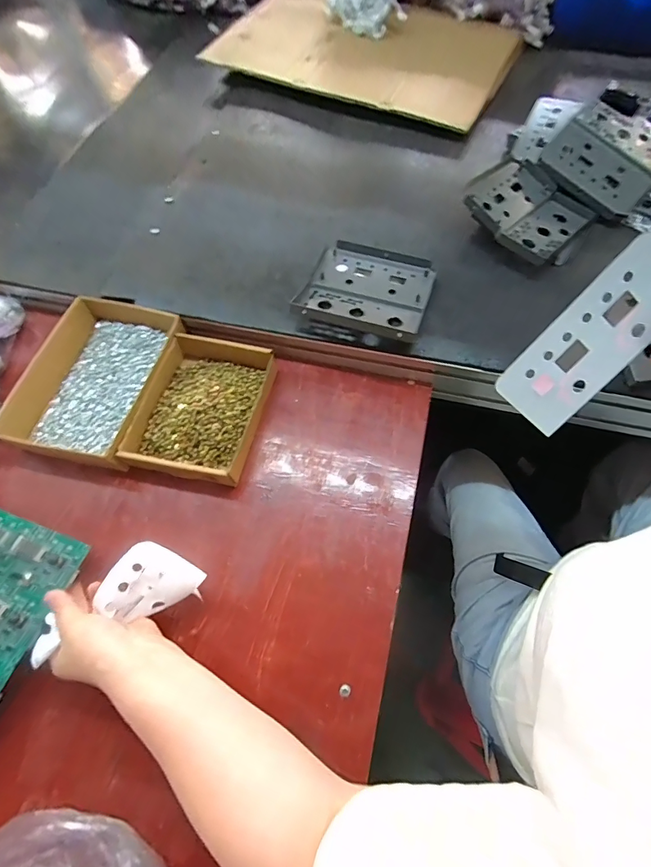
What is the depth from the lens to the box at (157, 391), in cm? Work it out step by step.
Edge pixels: (225, 340), (177, 477)
True size across the line of sight ≈ 18.1 cm
Size in pixels = √((225 - 177)² + (477 - 340)²) = 145 px
Focal length ≈ 410 px
Distance from the camera = focal length × true size / size in pixels = 410 × 18.1 / 145 = 51.2 cm
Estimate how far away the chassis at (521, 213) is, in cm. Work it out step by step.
Edge pixels: (472, 181), (575, 249)
True size across the line of sight ≈ 17.7 cm
Size in pixels = √((575 - 472)² + (249 - 181)²) = 123 px
Distance from the camera = focal length × true size / size in pixels = 410 × 17.7 / 123 = 59.0 cm
